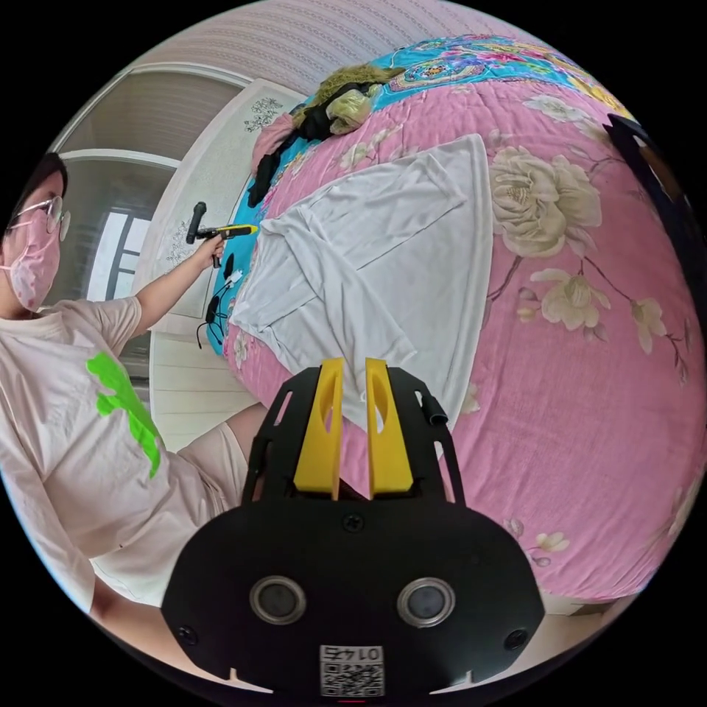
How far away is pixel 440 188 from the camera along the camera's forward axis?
0.669 feet

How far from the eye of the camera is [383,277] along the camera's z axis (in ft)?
0.899

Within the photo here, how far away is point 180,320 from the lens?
905 millimetres

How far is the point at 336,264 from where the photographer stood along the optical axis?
0.325 meters

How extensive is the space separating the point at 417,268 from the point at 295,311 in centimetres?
24.3

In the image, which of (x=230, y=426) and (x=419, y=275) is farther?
(x=230, y=426)

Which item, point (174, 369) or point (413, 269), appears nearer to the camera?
point (413, 269)

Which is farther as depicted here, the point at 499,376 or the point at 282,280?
the point at 282,280

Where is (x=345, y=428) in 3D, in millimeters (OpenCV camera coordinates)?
(-14, 99, 293)

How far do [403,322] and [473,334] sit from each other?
0.280 ft

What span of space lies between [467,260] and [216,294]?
3.810 feet

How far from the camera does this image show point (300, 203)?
0.444 m

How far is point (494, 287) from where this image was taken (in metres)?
0.177

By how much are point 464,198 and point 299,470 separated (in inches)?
12.51

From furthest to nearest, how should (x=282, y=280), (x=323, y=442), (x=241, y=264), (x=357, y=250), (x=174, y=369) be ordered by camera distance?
(x=174, y=369) > (x=241, y=264) > (x=282, y=280) > (x=357, y=250) > (x=323, y=442)

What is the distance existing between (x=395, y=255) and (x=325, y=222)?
0.207m

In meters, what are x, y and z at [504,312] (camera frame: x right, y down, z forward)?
(0.148, -0.048, 0.171)

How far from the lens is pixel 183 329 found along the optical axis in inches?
36.68

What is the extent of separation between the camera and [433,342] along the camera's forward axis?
0.220 metres

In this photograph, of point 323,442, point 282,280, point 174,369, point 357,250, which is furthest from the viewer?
point 174,369

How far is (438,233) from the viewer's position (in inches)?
8.79

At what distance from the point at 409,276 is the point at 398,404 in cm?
21.2

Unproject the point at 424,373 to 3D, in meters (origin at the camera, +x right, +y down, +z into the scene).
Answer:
(0.078, 0.013, 0.225)
